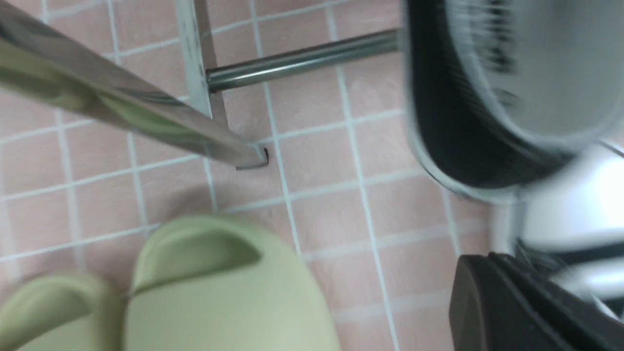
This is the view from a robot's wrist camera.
1. At what distance from the camera does pixel (534, 150) appear (inches)? No need to be exact.
6
2. Estimate, in the real 3D scene, the distance from pixel (134, 293) to the spot near (458, 122). Use inches. No need to be exact.
8
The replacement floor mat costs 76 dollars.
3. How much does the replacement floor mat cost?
The replacement floor mat costs 76 dollars.
4. What is the depth value of pixel (487, 295) (inches)? No need to be exact.
4
5. Tell me the distance from the viewpoint to the spot near (458, 122). Use inches. No need to be exact.
6
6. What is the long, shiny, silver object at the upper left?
A metal tube or leg
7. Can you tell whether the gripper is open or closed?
No, it isn't clear
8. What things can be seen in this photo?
There is a tiled floor, metal bars, pale green shoe-like items, and some blurry black and white objects.
